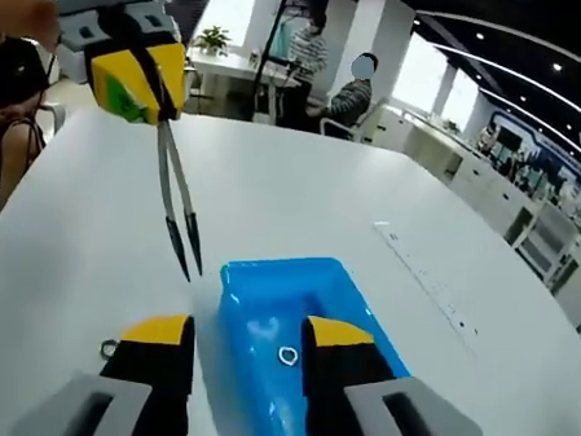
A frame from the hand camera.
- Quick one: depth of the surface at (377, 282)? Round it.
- 35 centimeters
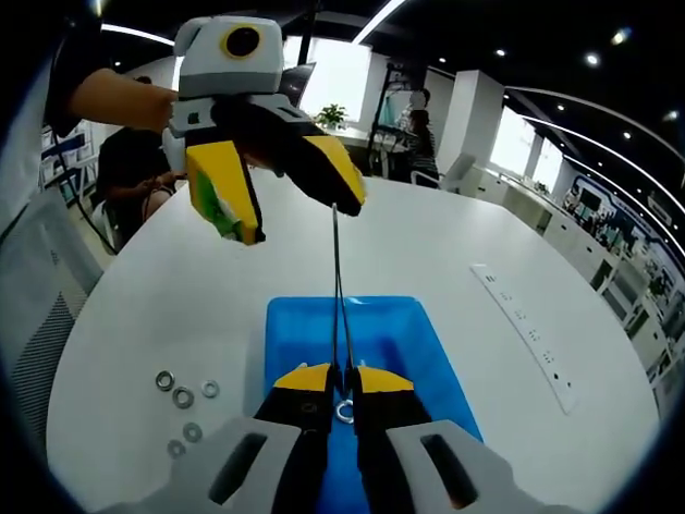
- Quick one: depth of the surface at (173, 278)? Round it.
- 22 centimeters
